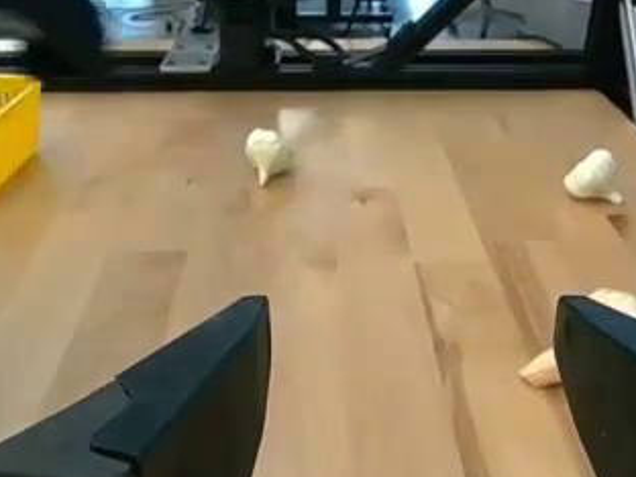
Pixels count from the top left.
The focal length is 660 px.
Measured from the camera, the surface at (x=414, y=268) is 399 millimetres away.
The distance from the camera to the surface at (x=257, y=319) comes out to 96 millimetres.
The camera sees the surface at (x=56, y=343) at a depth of 347 millimetres.
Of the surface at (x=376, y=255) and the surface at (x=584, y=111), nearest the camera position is the surface at (x=376, y=255).
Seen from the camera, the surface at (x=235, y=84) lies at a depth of 653 millimetres.
